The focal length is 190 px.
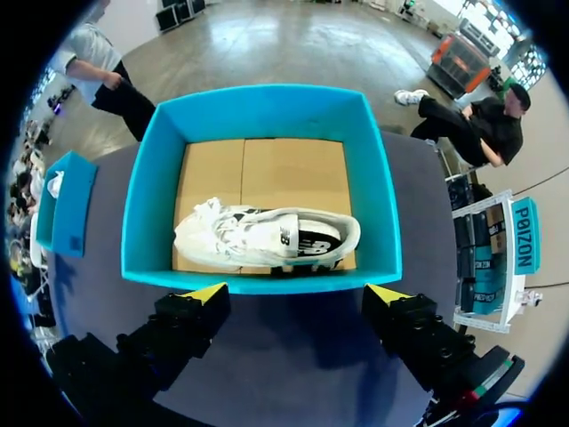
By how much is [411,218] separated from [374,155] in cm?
20.5

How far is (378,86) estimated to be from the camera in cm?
155.6

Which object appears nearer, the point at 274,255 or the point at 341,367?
the point at 274,255

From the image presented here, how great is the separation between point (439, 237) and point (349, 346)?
0.328 metres

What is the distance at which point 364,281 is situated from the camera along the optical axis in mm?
192

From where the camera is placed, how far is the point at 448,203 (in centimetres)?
38.6

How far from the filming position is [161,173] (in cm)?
26.8

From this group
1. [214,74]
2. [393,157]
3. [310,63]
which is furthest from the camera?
[310,63]

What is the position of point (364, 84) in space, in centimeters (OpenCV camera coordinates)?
(71.8, -144.7, 153.6)

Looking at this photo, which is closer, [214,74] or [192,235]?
[192,235]

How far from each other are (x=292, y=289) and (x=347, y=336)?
0.219 metres

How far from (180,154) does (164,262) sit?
0.226 meters

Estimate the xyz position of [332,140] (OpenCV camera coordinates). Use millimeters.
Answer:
(78, -169, 378)

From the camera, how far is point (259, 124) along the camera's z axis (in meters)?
0.326

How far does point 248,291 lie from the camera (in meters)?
0.179

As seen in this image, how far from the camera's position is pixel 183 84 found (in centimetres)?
137.8

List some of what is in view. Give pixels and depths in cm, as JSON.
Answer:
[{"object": "white shoe", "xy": [267, 237], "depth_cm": 22.6}]

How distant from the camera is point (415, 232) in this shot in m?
0.358
